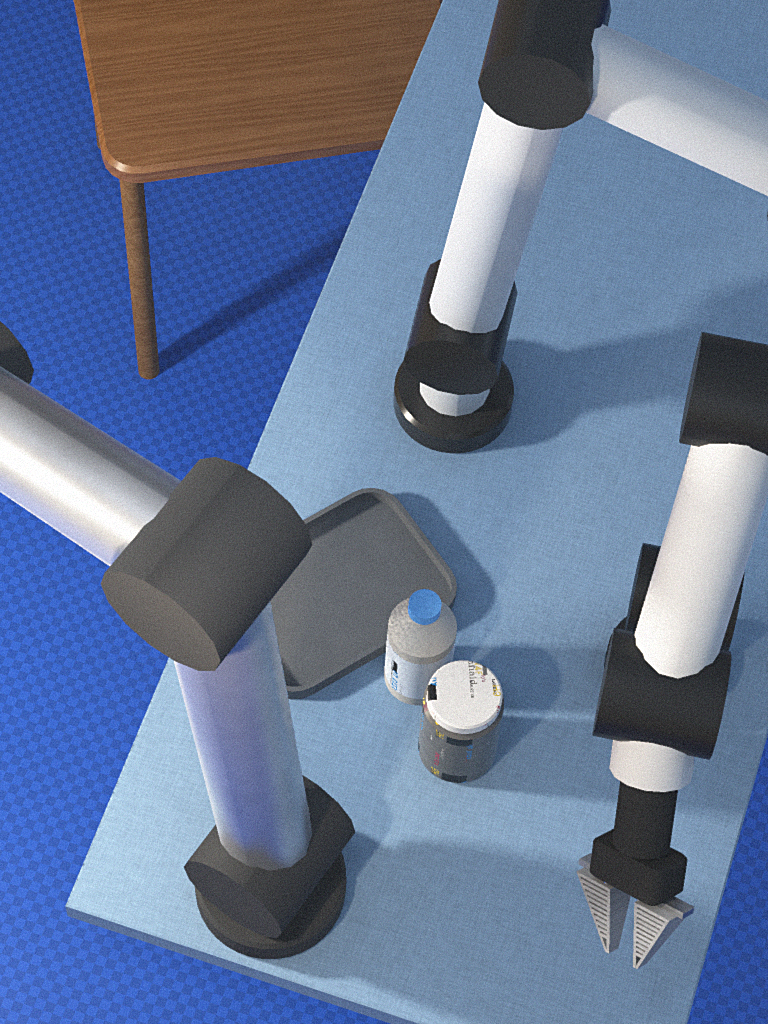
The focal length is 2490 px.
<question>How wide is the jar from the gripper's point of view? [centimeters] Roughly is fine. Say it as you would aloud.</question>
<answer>Seven centimetres.</answer>
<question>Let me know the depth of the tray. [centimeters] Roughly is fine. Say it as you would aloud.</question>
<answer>Two hundred forty-four centimetres.</answer>
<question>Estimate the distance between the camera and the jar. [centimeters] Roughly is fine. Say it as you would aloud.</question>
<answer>Two hundred twenty-four centimetres.</answer>
